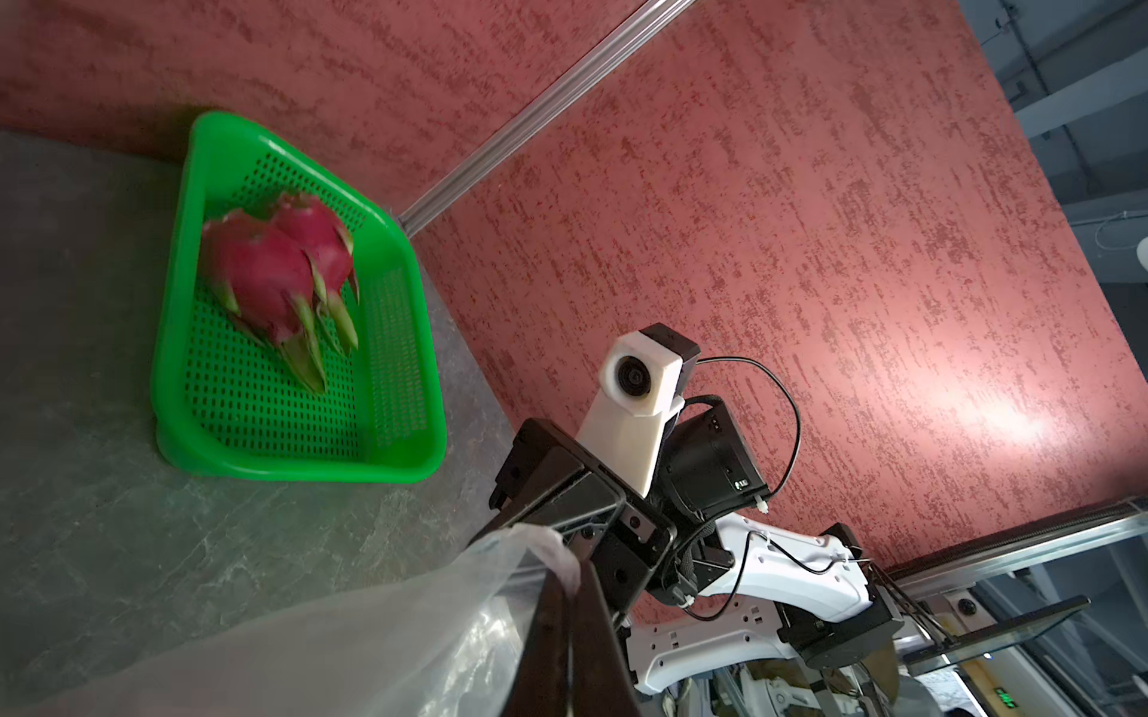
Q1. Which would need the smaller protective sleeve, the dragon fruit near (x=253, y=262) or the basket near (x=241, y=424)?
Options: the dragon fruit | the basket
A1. the dragon fruit

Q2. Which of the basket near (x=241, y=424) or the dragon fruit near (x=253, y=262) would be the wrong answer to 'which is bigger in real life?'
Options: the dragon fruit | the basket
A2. the dragon fruit

